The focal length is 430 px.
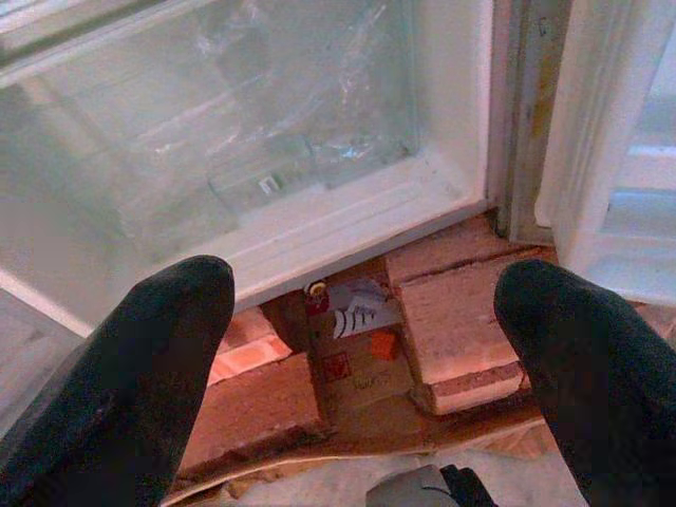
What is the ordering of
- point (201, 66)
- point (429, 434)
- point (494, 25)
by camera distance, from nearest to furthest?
1. point (494, 25)
2. point (201, 66)
3. point (429, 434)

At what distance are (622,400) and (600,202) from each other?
0.747 feet

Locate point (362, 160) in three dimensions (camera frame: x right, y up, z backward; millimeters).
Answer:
(22, 102, -466)

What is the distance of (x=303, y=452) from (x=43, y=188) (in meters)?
0.389

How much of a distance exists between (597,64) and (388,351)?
441 mm

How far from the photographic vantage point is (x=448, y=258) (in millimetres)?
445

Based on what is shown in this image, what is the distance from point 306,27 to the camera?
350mm

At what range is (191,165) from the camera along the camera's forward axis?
1.360ft

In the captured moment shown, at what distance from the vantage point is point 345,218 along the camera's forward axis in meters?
0.443

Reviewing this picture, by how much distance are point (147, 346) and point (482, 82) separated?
330mm

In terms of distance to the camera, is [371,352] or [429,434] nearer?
[429,434]

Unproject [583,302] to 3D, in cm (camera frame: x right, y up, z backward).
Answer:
(4.2, -0.8, -7.4)

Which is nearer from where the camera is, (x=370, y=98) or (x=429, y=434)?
(x=370, y=98)

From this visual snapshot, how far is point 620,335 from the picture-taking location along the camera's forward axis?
0.066 meters

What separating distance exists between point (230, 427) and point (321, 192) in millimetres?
305

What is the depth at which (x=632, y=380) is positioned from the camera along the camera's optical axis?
0.060m

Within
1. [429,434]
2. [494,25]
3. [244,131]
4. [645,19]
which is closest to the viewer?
[645,19]

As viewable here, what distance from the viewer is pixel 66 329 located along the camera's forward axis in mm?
378

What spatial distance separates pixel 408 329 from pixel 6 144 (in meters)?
0.394

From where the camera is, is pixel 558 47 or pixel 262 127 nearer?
pixel 558 47

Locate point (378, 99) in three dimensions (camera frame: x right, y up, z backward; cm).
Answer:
(3.6, 15.3, -42.7)

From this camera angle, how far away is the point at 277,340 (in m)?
0.534

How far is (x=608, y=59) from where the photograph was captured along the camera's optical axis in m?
0.211
